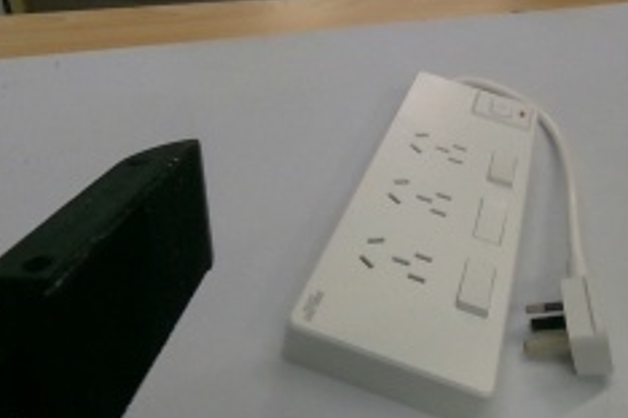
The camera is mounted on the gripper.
From the image, the width of the white power strip located at (x=395, y=322) is estimated at 8.2cm.
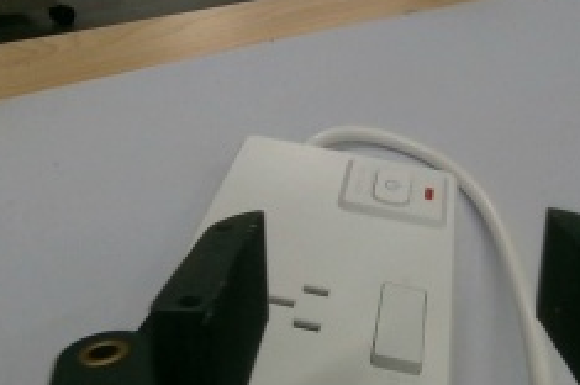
From the image, the width of the switch located at (x=396, y=354) is estimated at 1.3cm.
